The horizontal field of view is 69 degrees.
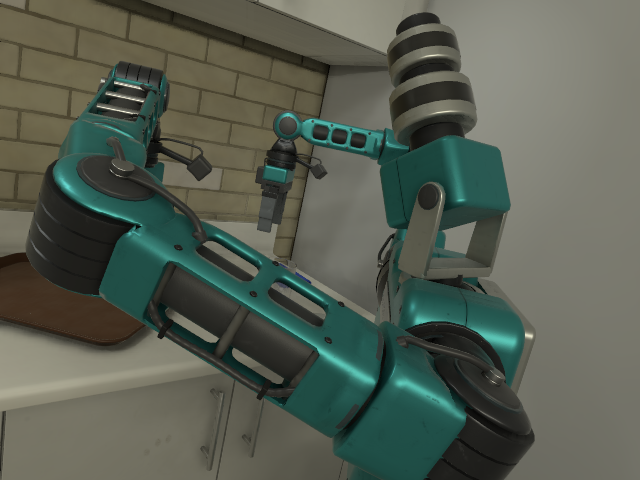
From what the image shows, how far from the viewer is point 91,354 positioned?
764 mm

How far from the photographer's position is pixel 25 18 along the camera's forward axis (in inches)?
40.05

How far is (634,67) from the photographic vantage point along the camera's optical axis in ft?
2.805

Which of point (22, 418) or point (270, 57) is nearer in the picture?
point (22, 418)

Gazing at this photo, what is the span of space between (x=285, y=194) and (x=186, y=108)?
456mm

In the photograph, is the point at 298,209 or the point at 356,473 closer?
the point at 356,473

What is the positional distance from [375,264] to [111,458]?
0.813m

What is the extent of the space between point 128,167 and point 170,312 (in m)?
0.712

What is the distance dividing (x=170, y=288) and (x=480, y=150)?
0.375 m

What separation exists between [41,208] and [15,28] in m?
0.960

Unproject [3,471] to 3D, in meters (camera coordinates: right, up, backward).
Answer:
(-0.475, -0.348, -0.700)

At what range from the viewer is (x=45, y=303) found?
895 mm

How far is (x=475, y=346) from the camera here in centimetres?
40.1

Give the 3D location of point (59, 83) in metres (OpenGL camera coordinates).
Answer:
(-0.609, 0.366, -1.091)

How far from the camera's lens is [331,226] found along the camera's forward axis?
150.3 centimetres

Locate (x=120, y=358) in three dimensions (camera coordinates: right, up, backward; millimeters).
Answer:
(-330, -196, -770)

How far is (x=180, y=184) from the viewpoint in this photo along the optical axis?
1.342 m

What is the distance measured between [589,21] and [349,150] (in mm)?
531

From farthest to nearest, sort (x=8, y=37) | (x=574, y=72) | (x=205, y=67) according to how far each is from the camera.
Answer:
(x=205, y=67) > (x=8, y=37) > (x=574, y=72)

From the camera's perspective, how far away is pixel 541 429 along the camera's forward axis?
971 millimetres

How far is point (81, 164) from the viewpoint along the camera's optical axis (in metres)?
0.313

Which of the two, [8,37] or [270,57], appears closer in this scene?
[8,37]

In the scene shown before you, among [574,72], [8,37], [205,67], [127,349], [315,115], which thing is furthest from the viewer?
[315,115]
